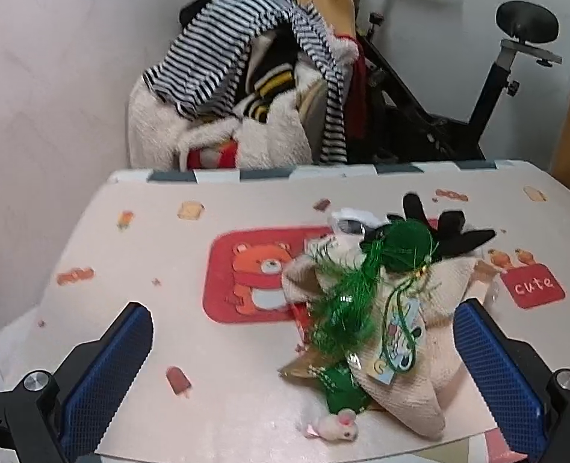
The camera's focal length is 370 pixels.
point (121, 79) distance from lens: 1014 mm
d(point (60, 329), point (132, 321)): 413 mm
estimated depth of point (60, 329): 415 mm
